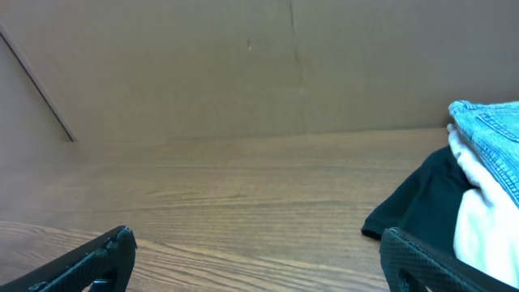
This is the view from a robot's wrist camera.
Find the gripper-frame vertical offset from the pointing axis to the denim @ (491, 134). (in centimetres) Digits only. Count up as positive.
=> -6.1
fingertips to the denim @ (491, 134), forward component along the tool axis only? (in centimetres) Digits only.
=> 25.4
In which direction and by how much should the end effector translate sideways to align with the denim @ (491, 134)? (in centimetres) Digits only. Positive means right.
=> +31.2
